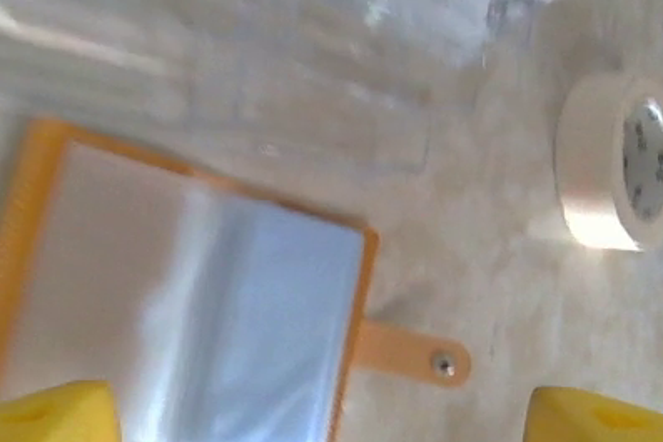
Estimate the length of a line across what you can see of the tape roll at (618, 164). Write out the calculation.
Actual size ≈ 11.2 cm
Opposite edges: (620, 74), (620, 249)
Apparent size = 249 - 74 = 175 px
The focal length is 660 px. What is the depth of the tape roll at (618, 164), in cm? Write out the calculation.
Depth = focal length × actual size / apparent size = 660 × 11.2 / 175 = 42.2 cm
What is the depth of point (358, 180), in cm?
29.8
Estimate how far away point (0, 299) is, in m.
0.195
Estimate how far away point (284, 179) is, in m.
0.269
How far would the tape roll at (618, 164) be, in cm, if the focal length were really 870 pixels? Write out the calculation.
Depth = focal length × actual size / apparent size = 870 × 11.2 / 175 = 55.7 cm
